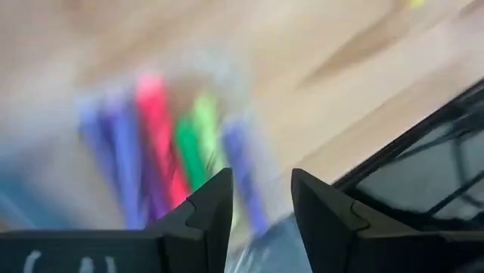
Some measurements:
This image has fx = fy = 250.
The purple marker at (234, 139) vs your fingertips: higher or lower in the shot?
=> higher
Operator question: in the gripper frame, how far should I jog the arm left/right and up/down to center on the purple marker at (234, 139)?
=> 19 millimeters left, 22 millimeters down
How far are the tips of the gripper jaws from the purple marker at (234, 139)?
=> approx. 121 millimeters
